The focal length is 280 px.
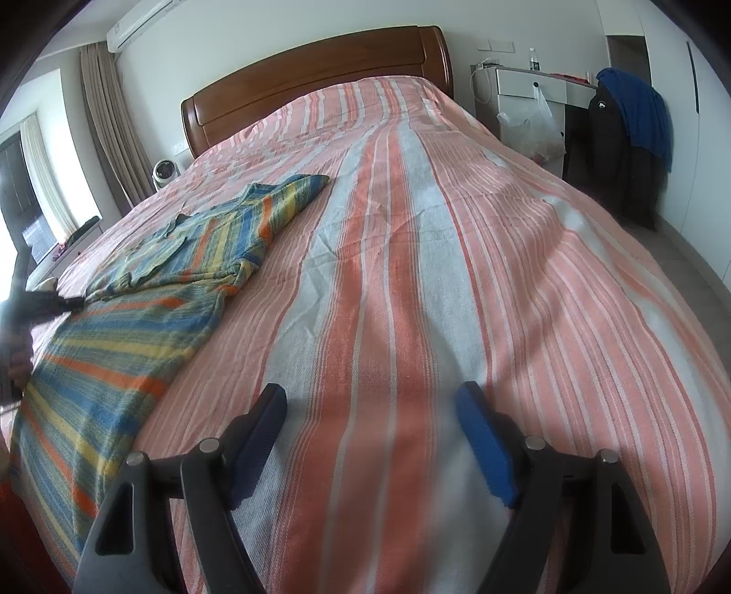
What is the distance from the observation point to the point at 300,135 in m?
0.944

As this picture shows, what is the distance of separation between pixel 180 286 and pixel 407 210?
0.635 ft

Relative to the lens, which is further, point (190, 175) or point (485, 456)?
point (190, 175)

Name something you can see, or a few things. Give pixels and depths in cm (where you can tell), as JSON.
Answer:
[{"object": "chair", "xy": [635, 136]}, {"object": "sweater", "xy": [151, 292], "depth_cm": 20.4}, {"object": "wooden headboard", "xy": [310, 65]}, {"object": "plastic bag", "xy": [530, 128], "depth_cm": 94.6}, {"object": "small fan", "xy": [163, 171], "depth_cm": 156.8}]

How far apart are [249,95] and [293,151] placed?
1271mm

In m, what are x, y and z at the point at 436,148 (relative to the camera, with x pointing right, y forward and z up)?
(0.084, 0.302, 0.203)

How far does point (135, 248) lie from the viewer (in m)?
0.363

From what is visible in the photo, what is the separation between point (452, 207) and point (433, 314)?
103mm

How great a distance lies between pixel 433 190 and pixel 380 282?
0.117 m

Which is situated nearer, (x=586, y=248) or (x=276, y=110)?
(x=586, y=248)

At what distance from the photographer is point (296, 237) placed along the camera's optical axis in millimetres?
210

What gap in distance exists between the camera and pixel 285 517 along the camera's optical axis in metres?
0.070

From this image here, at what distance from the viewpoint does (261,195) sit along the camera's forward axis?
1.042 feet

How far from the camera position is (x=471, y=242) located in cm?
15.0

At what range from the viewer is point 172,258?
24.9cm

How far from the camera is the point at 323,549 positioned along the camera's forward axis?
0.061m

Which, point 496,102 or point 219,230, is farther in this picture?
point 496,102

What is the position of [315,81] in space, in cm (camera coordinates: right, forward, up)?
(-30.2, 118.6, 131.8)
